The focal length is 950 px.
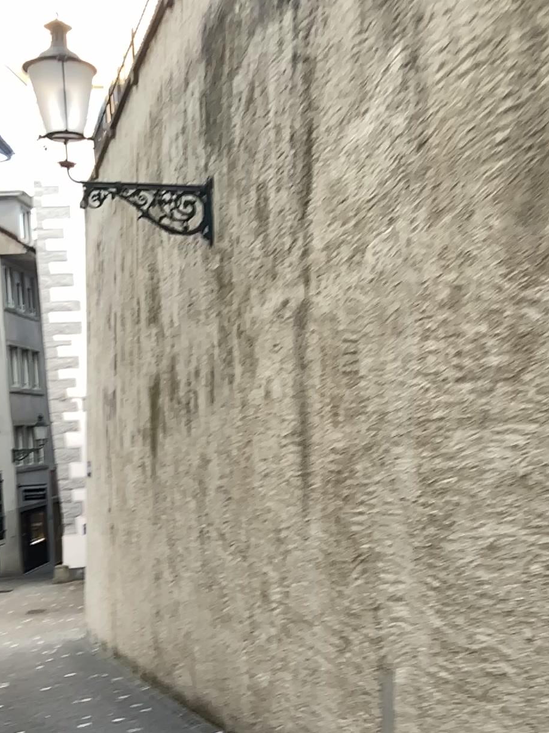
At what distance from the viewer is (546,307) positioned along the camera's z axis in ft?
8.96

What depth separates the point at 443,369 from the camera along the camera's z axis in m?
3.34

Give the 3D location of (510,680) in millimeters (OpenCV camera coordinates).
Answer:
(731, 970, 2867)

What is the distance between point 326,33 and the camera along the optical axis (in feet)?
15.3

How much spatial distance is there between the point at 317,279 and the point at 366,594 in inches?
60.2

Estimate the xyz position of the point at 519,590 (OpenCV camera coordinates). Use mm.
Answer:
(745, 678, 2827)

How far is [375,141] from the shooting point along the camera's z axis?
3982mm

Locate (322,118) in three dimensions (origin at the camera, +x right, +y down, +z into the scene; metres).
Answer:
(0.23, -1.18, 4.64)

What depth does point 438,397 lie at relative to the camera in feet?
11.1

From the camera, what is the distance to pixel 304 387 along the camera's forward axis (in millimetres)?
4770

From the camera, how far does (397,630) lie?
12.0ft

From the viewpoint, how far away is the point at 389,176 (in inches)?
151

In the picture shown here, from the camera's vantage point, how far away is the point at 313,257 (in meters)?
4.69
